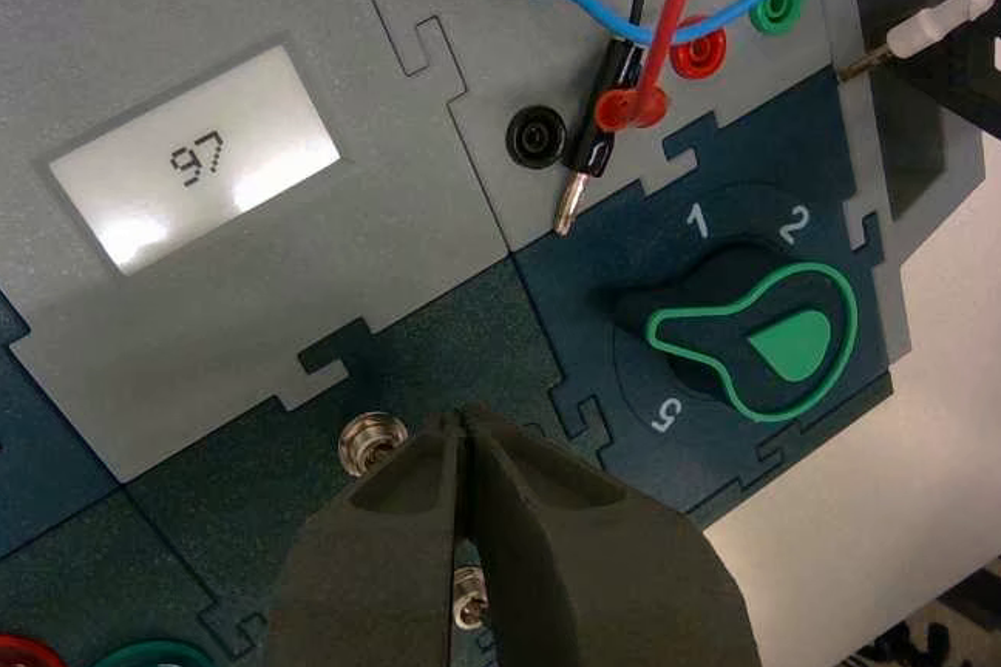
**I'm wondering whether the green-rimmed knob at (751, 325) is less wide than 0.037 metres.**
No

